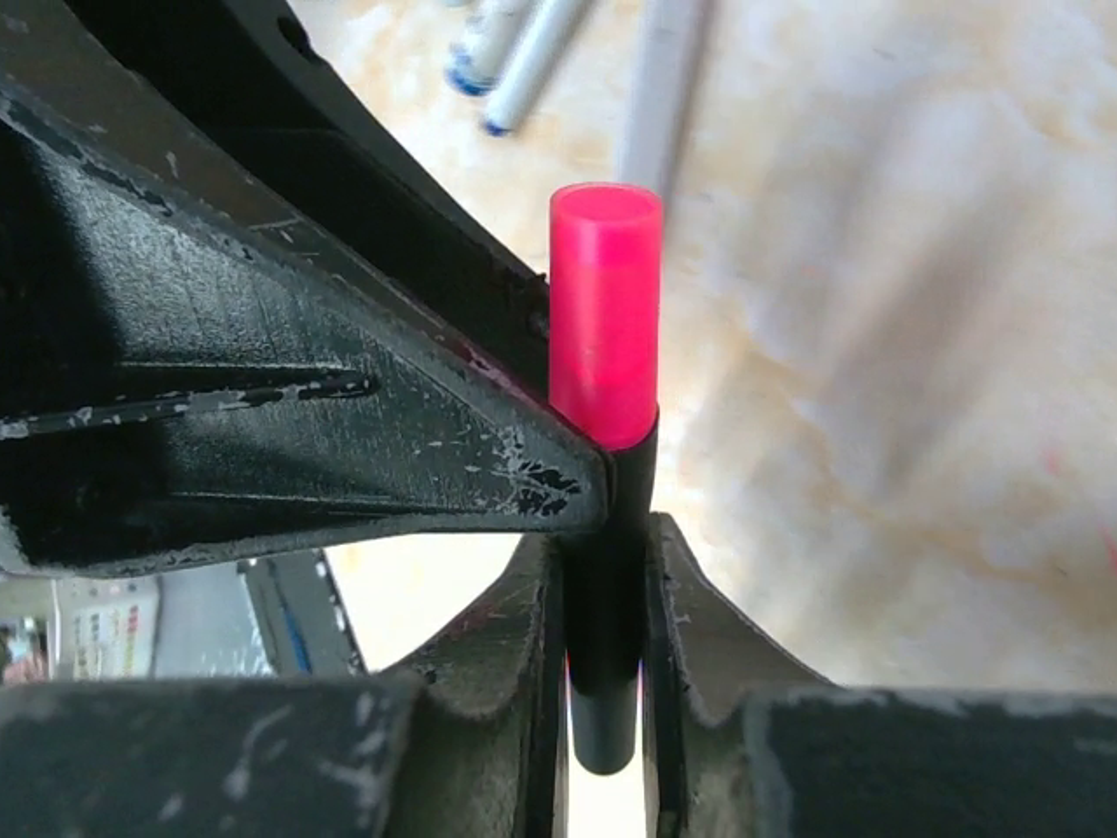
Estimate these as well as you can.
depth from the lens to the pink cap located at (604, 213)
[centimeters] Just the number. 9.5
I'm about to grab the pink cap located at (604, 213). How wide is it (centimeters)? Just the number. 1.4
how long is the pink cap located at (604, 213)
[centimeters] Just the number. 3.6
